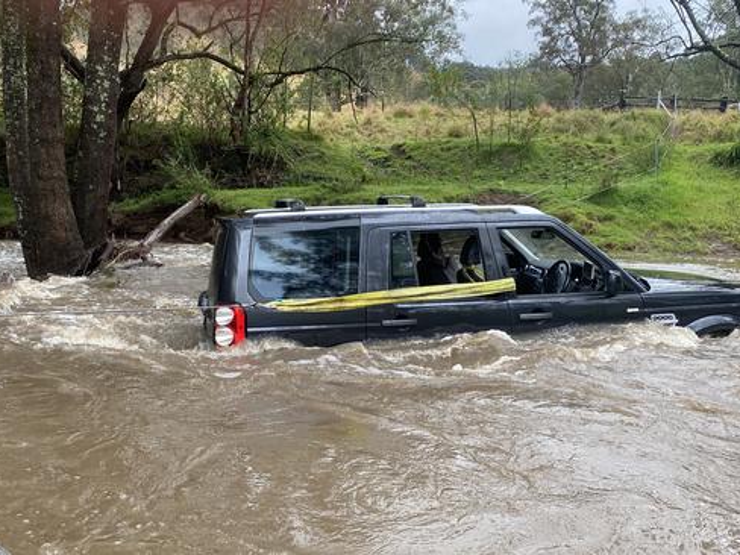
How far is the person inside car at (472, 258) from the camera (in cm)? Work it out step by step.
Edge pixels: (470, 234), (477, 282)
True size ≈ 38.7 cm
Size in pixels = √((477 − 470)² + (282 − 234)²) = 49 px
Focal length ≈ 850 px
Depth = focal length × true size ÷ size in pixels = 850 × 38.7 ÷ 49 = 671.3 cm
